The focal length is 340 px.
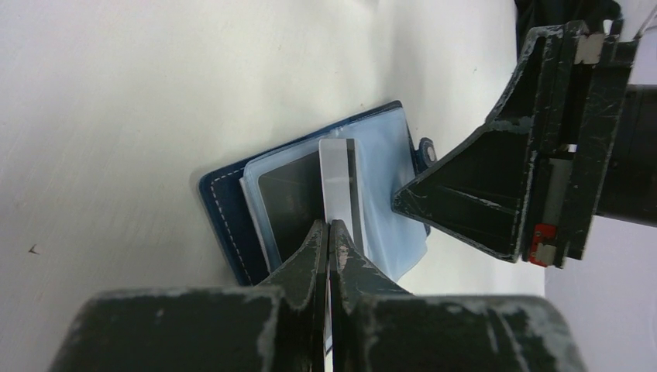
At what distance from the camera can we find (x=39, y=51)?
9.3cm

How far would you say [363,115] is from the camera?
8.02 inches

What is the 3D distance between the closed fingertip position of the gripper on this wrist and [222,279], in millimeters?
49

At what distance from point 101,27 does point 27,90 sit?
0.030 m

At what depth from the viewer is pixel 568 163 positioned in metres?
0.132

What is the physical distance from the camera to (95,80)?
0.337 ft

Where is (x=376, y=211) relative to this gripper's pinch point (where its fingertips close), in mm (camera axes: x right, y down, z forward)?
(27, -4, 48)

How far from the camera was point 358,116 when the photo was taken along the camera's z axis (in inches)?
7.90

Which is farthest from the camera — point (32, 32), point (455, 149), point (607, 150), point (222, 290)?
point (455, 149)

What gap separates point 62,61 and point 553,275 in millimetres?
765

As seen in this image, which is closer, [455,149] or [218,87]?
[218,87]

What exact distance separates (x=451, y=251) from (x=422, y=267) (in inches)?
2.14

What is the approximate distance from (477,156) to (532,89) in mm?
39

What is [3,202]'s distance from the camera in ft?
0.280

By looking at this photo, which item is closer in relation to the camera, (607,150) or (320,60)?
(607,150)

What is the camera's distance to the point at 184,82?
0.124 meters

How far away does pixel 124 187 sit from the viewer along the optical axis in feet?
0.349

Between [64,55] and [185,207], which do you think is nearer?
[64,55]

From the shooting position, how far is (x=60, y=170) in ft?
0.310

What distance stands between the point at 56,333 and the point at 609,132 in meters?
0.184

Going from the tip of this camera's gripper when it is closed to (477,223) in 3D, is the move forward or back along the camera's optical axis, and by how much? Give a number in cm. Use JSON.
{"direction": "forward", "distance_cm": 2.2}

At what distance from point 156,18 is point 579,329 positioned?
748mm

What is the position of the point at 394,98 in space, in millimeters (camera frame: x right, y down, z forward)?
(43, -63, 237)

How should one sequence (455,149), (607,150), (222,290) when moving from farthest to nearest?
1. (455,149)
2. (607,150)
3. (222,290)

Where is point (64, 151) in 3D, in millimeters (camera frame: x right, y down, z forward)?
(-78, -10, 96)

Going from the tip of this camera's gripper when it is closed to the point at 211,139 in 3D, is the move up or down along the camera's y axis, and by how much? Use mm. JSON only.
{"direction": "up", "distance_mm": 37}

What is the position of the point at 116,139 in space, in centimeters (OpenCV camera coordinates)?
(-6.9, -1.5, 10.6)
